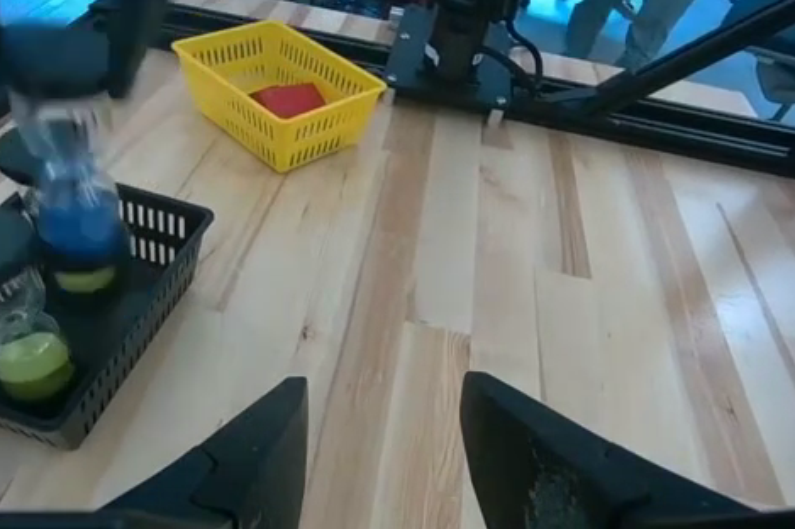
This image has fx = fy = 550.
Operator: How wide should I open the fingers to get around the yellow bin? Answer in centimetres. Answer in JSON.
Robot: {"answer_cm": 17.1}
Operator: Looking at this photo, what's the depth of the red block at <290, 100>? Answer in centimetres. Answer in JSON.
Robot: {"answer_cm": 47.4}
